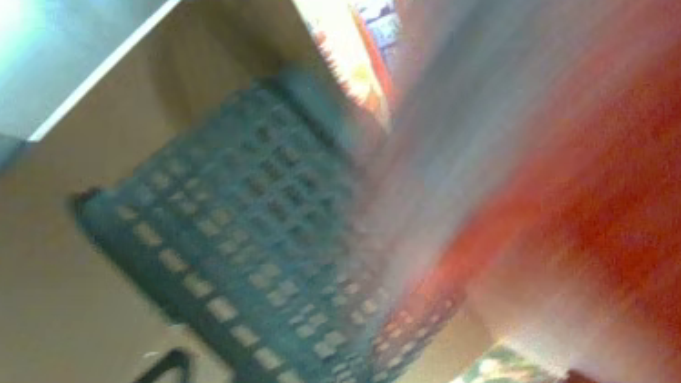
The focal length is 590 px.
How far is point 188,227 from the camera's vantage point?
607 mm

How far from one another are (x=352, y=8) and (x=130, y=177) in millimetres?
386

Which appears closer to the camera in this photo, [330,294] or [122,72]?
[330,294]

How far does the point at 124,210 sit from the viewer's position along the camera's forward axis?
59.4 cm

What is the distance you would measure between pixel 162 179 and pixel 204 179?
0.043 metres

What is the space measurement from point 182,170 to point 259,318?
0.573ft

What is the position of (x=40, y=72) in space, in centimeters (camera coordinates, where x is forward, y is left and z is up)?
(80.1, 41.2, 16.4)

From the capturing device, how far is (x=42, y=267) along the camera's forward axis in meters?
0.970

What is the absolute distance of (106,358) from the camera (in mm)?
970

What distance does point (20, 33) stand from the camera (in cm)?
69.7

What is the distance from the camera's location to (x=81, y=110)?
3.185ft

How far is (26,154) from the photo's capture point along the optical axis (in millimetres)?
971

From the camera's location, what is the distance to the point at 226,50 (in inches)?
37.31

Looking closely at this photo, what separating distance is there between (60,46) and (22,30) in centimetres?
9.7

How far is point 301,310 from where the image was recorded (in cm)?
62.6

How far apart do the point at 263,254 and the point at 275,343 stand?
96 mm

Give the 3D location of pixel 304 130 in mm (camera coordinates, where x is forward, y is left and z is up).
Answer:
(646, 39, 65)

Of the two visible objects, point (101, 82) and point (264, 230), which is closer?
point (264, 230)

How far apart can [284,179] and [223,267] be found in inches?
4.48

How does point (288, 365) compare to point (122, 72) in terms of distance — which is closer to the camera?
point (288, 365)

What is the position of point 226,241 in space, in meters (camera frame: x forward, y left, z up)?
(0.614, 0.120, -0.053)
